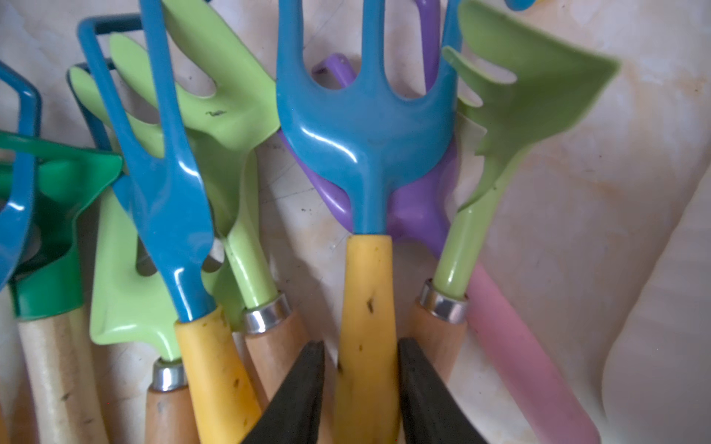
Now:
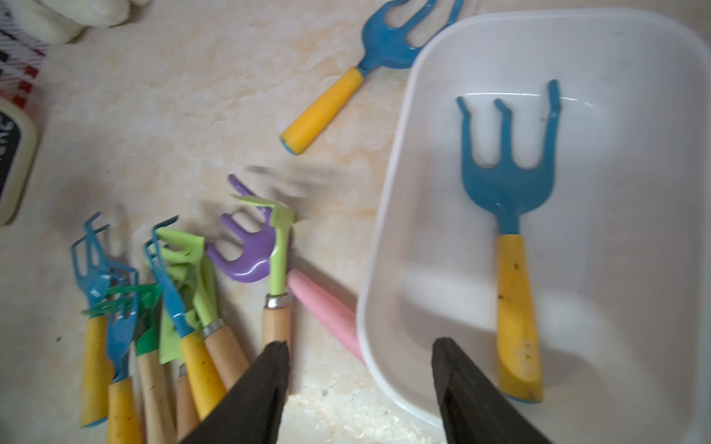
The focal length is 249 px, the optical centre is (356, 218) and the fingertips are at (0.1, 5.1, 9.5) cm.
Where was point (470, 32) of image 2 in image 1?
out of view
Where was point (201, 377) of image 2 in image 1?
[230, 414]
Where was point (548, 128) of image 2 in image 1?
out of view
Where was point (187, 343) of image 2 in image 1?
[202, 336]
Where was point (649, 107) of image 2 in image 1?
out of view
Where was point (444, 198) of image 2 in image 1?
out of view
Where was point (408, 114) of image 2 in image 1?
out of view
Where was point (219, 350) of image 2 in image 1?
[285, 367]
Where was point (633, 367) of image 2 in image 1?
out of view
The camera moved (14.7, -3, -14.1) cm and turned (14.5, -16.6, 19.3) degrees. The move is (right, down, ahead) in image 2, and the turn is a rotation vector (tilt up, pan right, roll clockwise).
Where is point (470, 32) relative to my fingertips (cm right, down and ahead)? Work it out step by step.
Match in image 1: out of view, so can't triangulate
Estimated depth ≈ 17.9 cm
Right of the camera ≈ 8.2 cm
Down from the camera ≈ -12.5 cm
From the fingertips = (right, down, depth) − fingertips = (8.2, -12.5, 17.9) − (0.1, 5.1, 9.5) = (8.1, -17.6, 8.4) cm
Between the fingers? no
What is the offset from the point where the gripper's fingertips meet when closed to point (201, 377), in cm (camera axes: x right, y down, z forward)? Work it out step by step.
Match in image 1: (230, 414)
Lens distortion: small
With the camera's turn undone = (230, 414) rotated by (-14.5, 16.6, -19.3) degrees = (383, 551)
Shift in x = 383 − 201 = 182 px
Pixels from centre = 383 − 356 = 27 px
Depth = (focal length × move right − pixels from centre × move ahead) / shift = (249 × 14.7 − 27 × (-14.1)) / 182 = (3660.3 − (-380.7)) / 182 = 4041 / 182 = 22.2 cm
Right of the camera ≈ -13.9 cm
Down from the camera ≈ 13.2 cm
From the fingertips = (right, down, depth) − fingertips = (-13.9, 13.2, 22.2) − (0.1, 5.1, 9.5) = (-14.0, 8.1, 12.7) cm
Between the fingers? no
